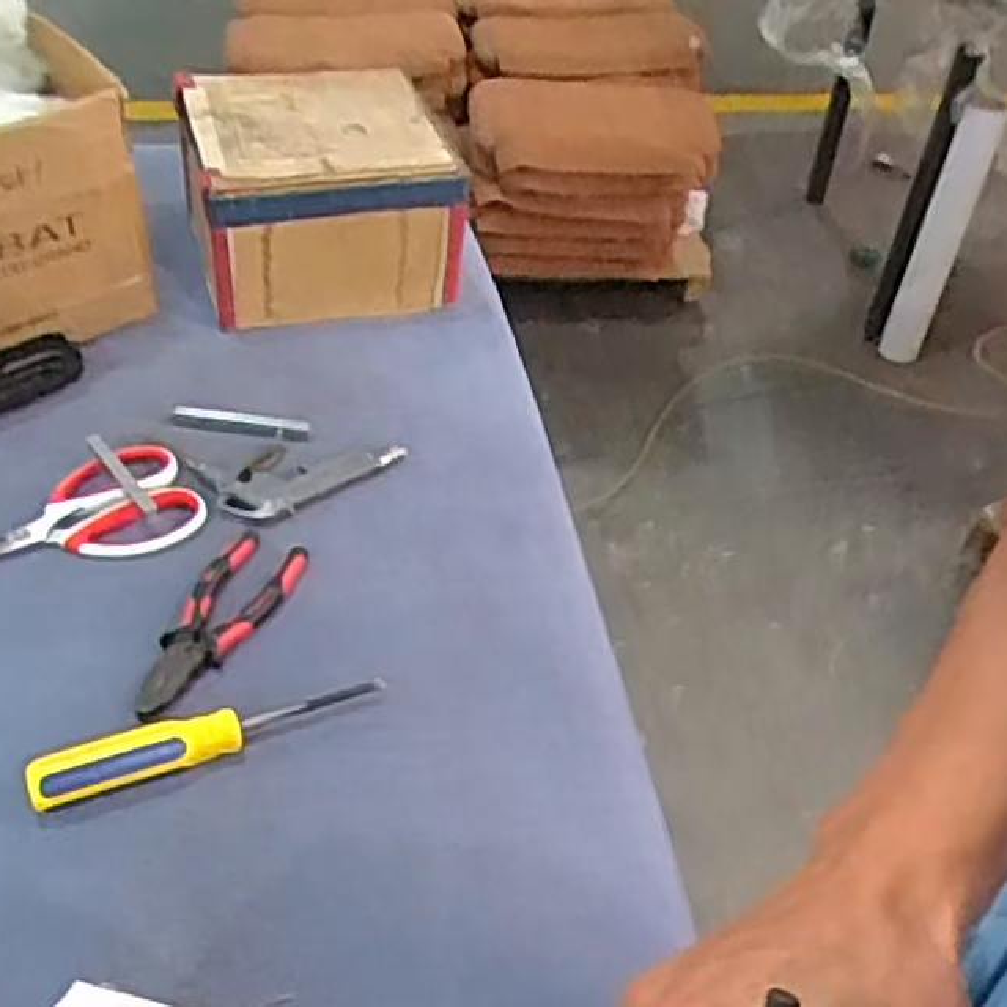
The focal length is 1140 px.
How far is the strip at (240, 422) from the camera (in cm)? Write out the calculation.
Edges: (171, 413), (310, 432)
Actual span parallel to the image plane: about 10.4 cm
Span in the image = sqrt((310 - 171)^2 + (432 - 413)^2) = 140 px
Distance = focal length * actual span / span in the image = 1140 * 10.4 / 140 = 84.7 cm
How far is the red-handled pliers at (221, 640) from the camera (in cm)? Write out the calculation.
Edges: (135, 714), (305, 548)
Actual span parallel to the image plane: about 14.7 cm
Span in the image = sqrt((305 - 135)^2 + (714 - 548)^2) = 238 px
Distance = focal length * actual span / span in the image = 1140 * 14.7 / 238 = 70.4 cm
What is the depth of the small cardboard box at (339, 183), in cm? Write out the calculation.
Edges: (186, 197), (469, 197)
Actual span parallel to the image plane: about 25.1 cm
Span in the image = 469 - 186 = 283 px
Distance = focal length * actual span / span in the image = 1140 * 25.1 / 283 = 101.1 cm
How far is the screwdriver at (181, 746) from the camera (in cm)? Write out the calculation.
Edges: (25, 789), (382, 680)
Actual span parallel to the image plane: about 20.9 cm
Span in the image = sqrt((382 - 25)^2 + (789 - 680)^2) = 373 px
Distance = focal length * actual span / span in the image = 1140 * 20.9 / 373 = 63.9 cm
